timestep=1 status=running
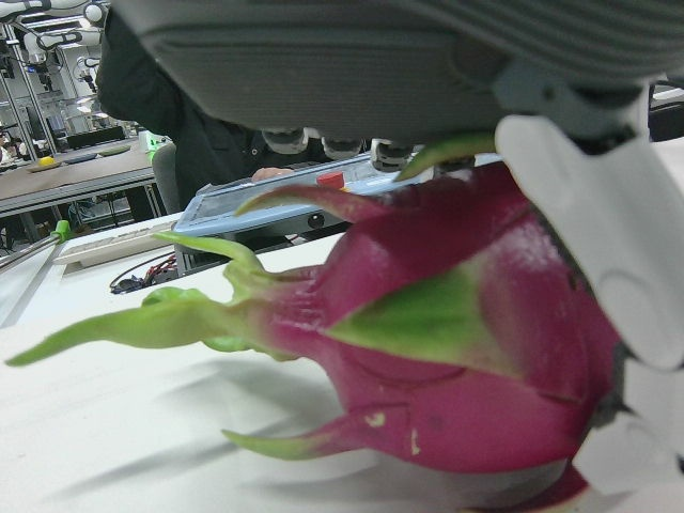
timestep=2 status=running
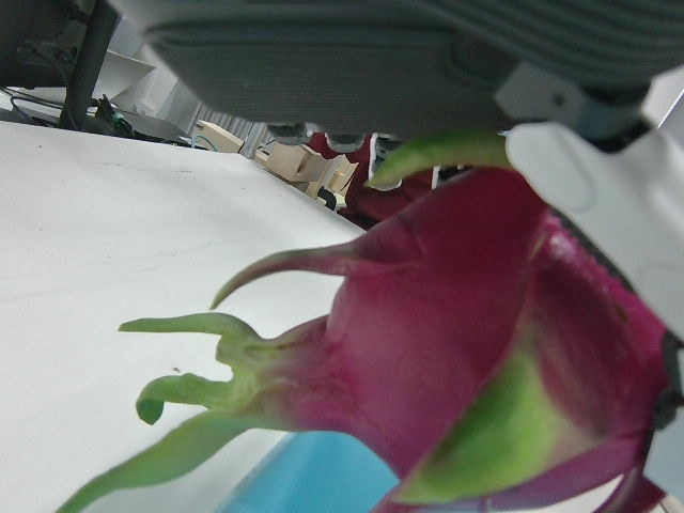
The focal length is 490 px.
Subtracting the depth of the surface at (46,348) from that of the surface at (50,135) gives 16.5 inches.
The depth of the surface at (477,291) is 4.5 inches.
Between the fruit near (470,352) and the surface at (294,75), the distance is 2.8 inches.
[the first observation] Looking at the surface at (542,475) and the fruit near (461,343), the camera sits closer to the fruit near (461,343).
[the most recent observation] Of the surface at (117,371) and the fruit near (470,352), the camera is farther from the surface at (117,371).
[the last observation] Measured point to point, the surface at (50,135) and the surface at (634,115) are 35.8 inches apart.
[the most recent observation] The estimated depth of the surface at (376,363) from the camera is 4.8 inches.
